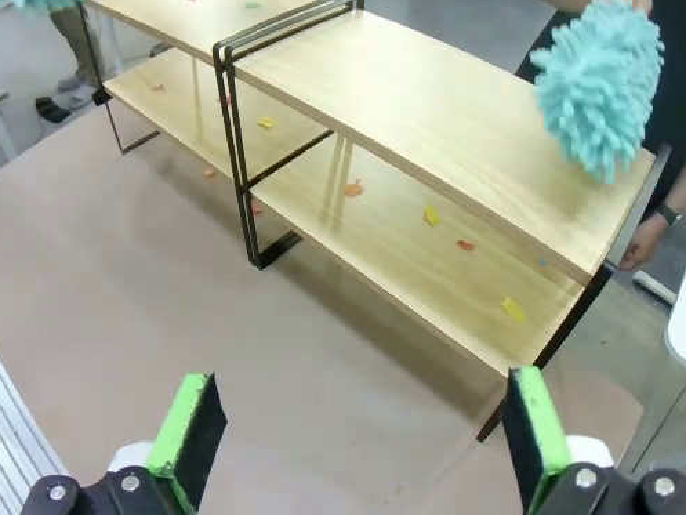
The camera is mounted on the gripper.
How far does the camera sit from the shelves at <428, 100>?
448mm
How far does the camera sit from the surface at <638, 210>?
374mm
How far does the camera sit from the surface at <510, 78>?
482mm
